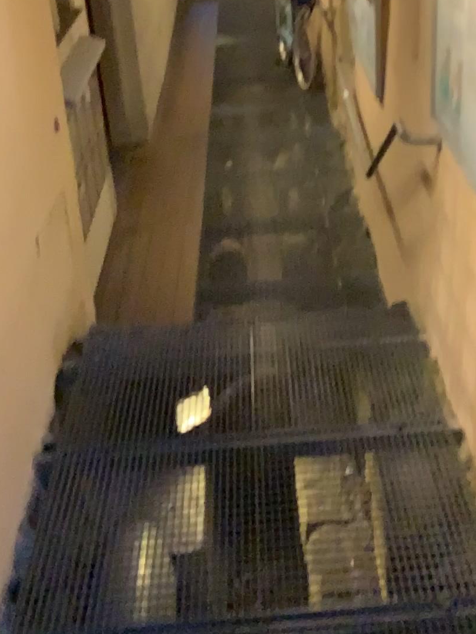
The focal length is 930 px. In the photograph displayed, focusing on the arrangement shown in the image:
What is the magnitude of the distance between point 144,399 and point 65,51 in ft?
6.24

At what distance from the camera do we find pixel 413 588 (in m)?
3.11

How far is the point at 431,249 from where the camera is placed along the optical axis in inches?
165

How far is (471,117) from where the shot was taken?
3.15 metres

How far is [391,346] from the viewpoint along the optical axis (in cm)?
432

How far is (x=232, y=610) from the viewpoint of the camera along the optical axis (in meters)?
3.10

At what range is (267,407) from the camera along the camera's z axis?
4027 millimetres

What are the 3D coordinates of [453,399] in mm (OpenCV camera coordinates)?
(914, 350, 3938)

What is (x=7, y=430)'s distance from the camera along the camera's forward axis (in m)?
3.59

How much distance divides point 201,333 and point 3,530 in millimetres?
1513

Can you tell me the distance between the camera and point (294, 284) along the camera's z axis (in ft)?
16.3

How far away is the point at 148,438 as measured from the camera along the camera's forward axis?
392 cm

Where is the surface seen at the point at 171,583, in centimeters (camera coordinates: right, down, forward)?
(-22, 89, 323)

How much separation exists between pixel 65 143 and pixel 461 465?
2.53 meters

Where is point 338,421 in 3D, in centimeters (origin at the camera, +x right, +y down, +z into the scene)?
(42, 43, 391)
